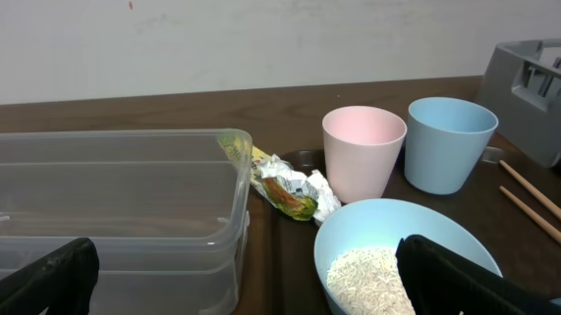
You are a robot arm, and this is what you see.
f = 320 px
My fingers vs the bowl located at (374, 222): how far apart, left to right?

Right: 10.6 centimeters

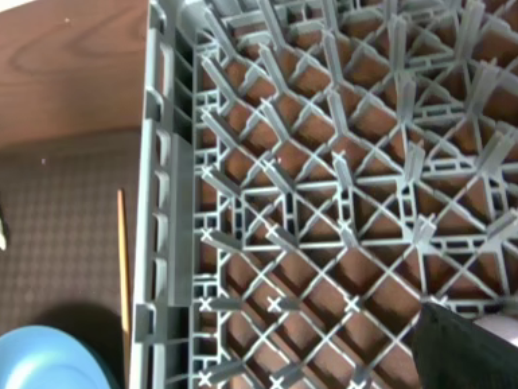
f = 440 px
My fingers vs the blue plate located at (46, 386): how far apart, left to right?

Left: 16.6 centimeters

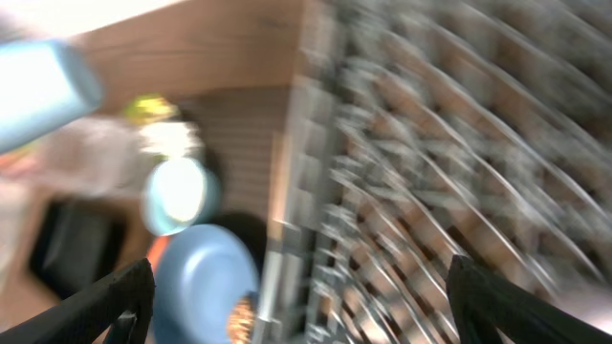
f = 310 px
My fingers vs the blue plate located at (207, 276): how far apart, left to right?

Left: 14.7 centimeters

